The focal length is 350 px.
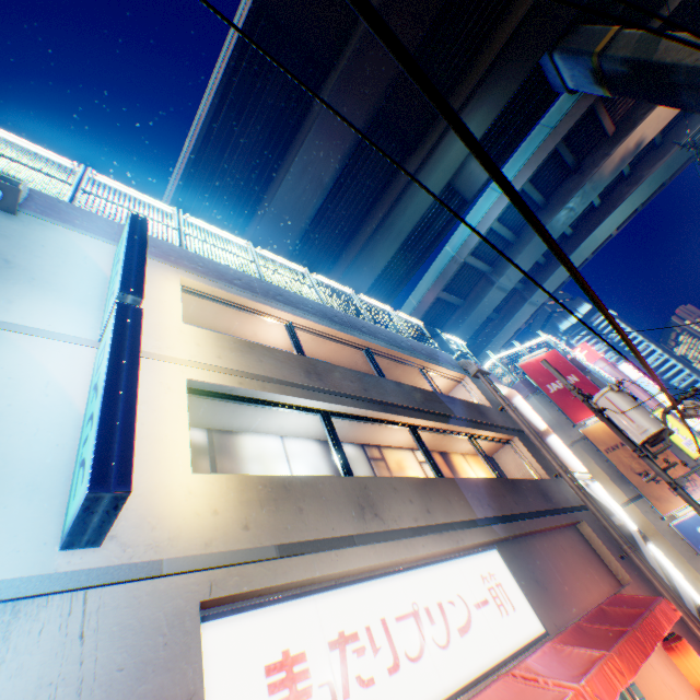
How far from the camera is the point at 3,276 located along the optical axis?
4758 millimetres

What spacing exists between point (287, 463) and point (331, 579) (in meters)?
2.45

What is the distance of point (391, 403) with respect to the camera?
867 centimetres

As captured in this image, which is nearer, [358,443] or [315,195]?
[358,443]

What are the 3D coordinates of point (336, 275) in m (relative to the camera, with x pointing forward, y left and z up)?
(25.20, 0.98, 5.40)

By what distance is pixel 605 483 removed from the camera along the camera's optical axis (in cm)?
1558

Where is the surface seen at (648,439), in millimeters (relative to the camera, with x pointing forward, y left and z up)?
(9867, -8403, -2513)

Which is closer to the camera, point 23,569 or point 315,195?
point 23,569

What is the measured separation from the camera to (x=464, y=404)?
11711 mm

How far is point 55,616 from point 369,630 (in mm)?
3325

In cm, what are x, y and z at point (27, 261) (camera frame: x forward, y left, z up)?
(519, 478, 131)

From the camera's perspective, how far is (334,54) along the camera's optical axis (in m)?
17.2

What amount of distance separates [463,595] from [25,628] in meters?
5.60

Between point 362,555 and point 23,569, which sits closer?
point 23,569

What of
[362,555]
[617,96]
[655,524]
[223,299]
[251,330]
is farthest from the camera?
[617,96]

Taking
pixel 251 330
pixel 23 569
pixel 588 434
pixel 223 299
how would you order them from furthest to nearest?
pixel 588 434, pixel 251 330, pixel 223 299, pixel 23 569

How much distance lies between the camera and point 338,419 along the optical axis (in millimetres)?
7609

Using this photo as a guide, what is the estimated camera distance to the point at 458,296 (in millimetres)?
31250

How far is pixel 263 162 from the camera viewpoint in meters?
19.5

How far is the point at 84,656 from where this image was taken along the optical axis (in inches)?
105

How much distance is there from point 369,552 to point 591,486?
11.6 meters

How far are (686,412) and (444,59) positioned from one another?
20.7m

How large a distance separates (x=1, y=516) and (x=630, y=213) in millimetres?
43383
